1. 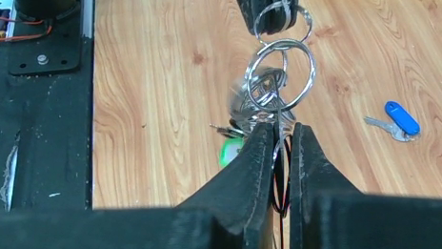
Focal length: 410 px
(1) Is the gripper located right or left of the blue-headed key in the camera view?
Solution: Left.
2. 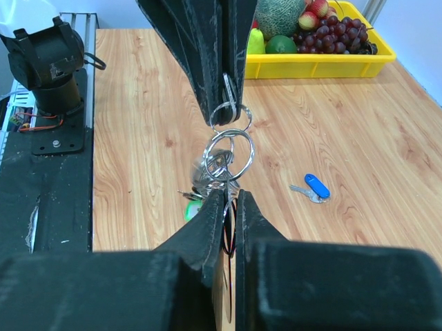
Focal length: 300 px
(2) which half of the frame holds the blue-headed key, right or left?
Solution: Right.
